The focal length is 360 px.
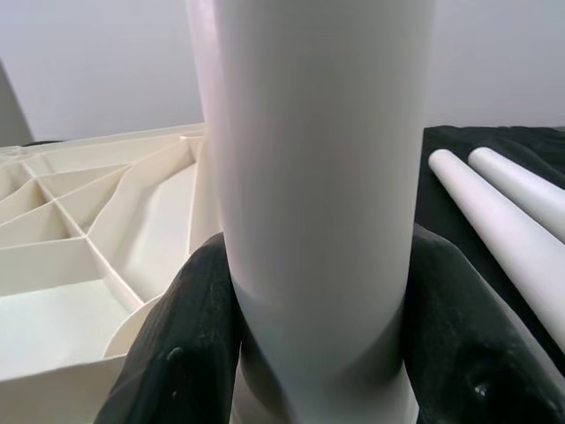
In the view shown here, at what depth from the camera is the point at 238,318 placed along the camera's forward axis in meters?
0.071

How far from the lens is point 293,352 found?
64 millimetres

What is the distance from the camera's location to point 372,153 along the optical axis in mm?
54

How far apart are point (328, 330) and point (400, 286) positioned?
0.015m

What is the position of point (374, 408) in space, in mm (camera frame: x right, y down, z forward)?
(19, 40, 71)

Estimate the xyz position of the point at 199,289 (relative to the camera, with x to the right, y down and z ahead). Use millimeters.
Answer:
(-15, 14, 63)

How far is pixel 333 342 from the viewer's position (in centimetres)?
6.3

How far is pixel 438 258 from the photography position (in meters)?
0.066

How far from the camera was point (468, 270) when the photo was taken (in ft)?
0.211

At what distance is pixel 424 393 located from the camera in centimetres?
6.3

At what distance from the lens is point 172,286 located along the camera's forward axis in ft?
0.211

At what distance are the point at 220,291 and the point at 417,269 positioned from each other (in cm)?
3.7

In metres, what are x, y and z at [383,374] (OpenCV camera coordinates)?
(0.020, 0.033, 0.070)

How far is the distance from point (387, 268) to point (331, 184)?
1.9 centimetres

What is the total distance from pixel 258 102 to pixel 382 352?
0.051 metres

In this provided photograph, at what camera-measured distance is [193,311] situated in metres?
0.060
